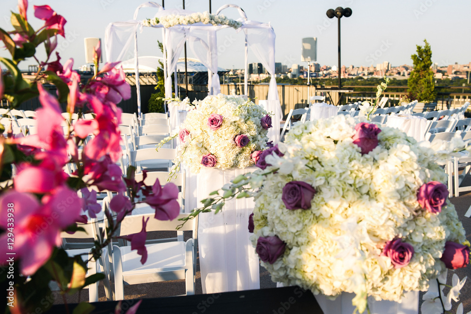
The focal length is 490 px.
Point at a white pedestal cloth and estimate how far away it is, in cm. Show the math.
Position in the image: (225, 238)
Endpoints: (218, 169), (231, 290)
Size in the image = sqrt((231 - 218)^2 + (290 - 169)^2) = 122 px
Real size: about 72.2 cm
Depth = focal length * real size / size in the image = 490 * 72.2 / 122 = 290.0 cm
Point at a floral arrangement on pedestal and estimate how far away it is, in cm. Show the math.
Position in the image: (222, 133)
Endpoints: (158, 148), (271, 119)
Size in the image = sqrt((271 - 158)^2 + (148 - 119)^2) = 117 px
Real size: about 70.2 cm
Depth = focal length * real size / size in the image = 490 * 70.2 / 117 = 294.0 cm
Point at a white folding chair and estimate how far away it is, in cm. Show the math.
Position in the image: (157, 255)
Endpoints: (112, 268), (197, 242)
Size in the image = sqrt((197 - 112)^2 + (268 - 242)^2) = 89 px
Real size: about 47.6 cm
Depth = focal length * real size / size in the image = 490 * 47.6 / 89 = 262.1 cm
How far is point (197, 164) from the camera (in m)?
2.966
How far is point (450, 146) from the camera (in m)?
1.592
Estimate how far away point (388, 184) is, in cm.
153.4
